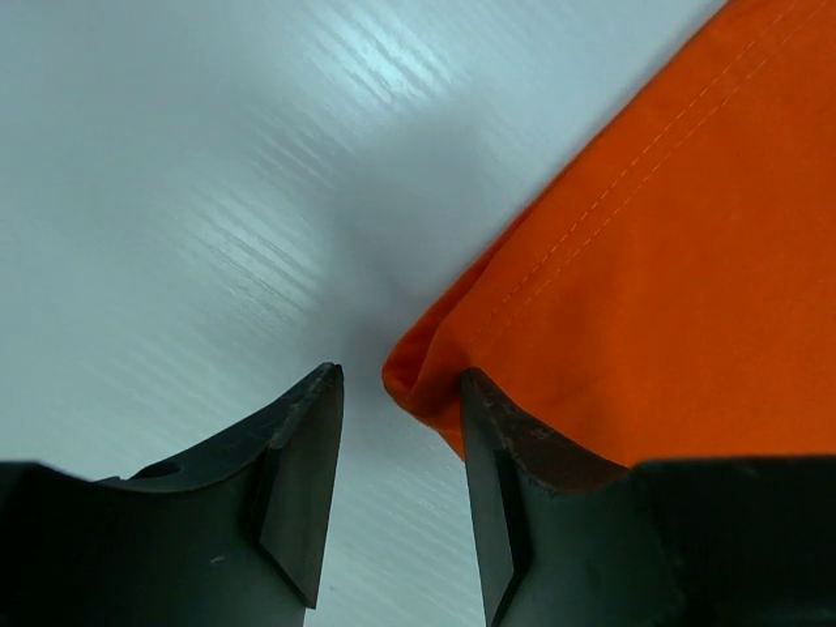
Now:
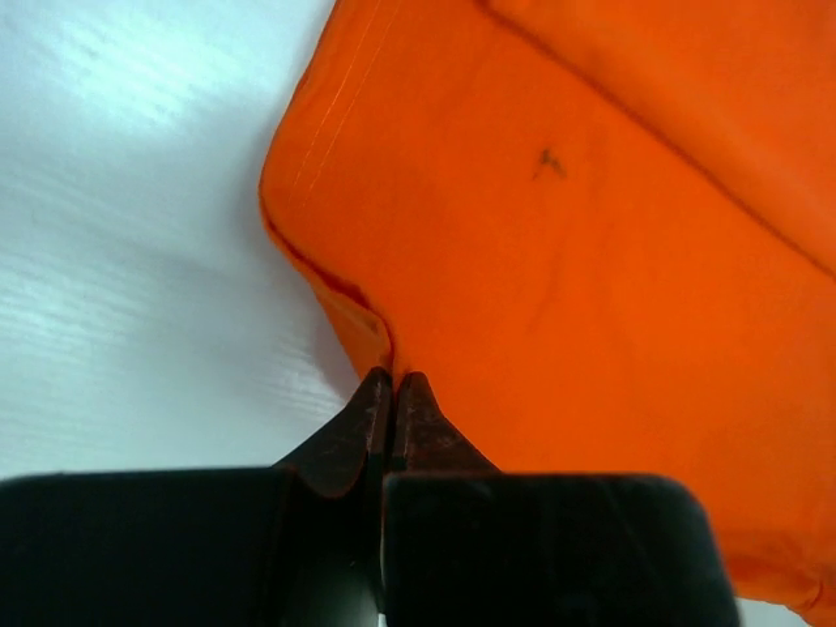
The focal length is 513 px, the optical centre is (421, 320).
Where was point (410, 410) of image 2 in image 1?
on the gripper
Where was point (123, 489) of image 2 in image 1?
on the gripper
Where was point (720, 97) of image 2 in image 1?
out of view
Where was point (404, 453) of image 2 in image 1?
on the gripper
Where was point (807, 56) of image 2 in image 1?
out of view
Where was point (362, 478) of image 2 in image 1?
on the gripper
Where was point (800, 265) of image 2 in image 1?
out of view
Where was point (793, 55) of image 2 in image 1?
out of view
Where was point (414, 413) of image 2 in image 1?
on the gripper
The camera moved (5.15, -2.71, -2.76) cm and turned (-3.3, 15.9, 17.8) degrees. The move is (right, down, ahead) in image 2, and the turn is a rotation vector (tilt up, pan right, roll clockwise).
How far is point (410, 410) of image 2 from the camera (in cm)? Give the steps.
Match in image 1: it moves with the camera, so can't triangulate
Depth ≈ 10.6 cm
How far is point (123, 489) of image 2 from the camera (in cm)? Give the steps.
Match in image 1: it moves with the camera, so can't triangulate
Depth ≈ 3.4 cm
